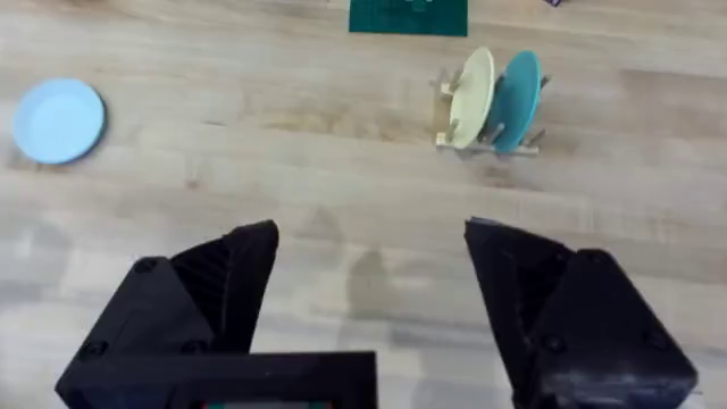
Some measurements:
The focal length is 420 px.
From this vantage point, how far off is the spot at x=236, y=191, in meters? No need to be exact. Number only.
0.52
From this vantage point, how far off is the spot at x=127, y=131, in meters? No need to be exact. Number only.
0.54
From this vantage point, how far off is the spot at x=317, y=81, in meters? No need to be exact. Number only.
0.55
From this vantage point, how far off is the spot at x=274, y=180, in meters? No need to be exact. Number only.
0.52
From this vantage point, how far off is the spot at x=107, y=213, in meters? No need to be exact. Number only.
0.52
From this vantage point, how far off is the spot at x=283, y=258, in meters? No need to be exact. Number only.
0.51
